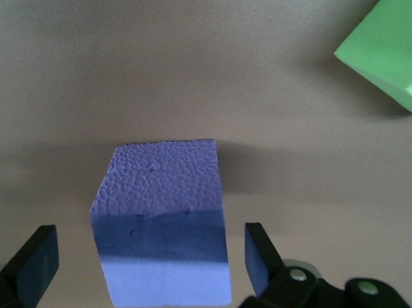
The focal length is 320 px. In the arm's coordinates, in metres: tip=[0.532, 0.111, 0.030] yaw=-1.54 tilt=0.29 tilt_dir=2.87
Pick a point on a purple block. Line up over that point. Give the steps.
Purple block: at (159, 230)
Going straight down, the gripper lands at: (151, 228)
Gap right in the image: about 0.008 m
Gap up in the image: about 0.024 m
Image right, in the arm's axes = (cos(yaw), sin(yaw)) = (cos(-1.54), sin(-1.54)) = (0.031, -1.000)
Image up, in the arm's axes = (-sin(yaw), cos(yaw)) = (1.000, 0.031)
Move = gap right * image right + gap up * image up = 0.008 * (0.031, -1.000) + 0.024 * (1.000, 0.031) = (0.024, -0.007) m
Goal = tip + move = (0.532, 0.111) + (0.024, -0.007) = (0.556, 0.104) m
Length of the move = sqrt(0.024^2 + (-0.007)^2) = 0.025 m
Lined up before the move (within 0.02 m)? 0.025 >= 0.02, so no
